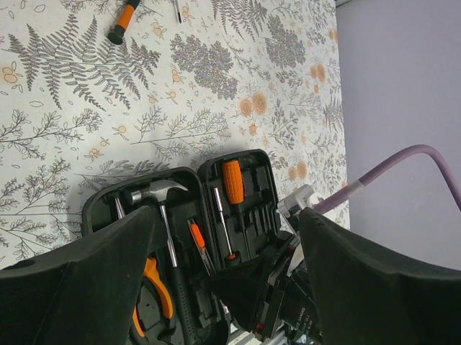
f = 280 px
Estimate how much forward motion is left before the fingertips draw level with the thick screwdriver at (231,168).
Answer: Roughly 7.2 in ahead of the tips.
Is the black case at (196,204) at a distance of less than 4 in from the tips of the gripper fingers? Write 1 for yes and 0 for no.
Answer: 0
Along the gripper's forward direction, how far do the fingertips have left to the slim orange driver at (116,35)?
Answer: Around 9.1 in to go.
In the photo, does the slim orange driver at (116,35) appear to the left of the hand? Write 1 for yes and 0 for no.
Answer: 1
